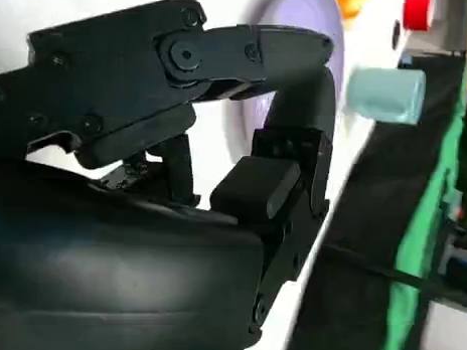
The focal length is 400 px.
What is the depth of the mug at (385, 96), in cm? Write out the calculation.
Actual size ≈ 7.6 cm
Endpoints: (383, 121), (388, 69)
Apparent size = √((388 - 383)² + (121 - 69)²) = 52 px
Depth = focal length · actual size / apparent size = 400 · 7.6 / 52 = 58.5 cm
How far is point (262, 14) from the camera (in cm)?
34.1
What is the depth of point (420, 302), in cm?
114.0
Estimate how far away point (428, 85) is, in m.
1.139
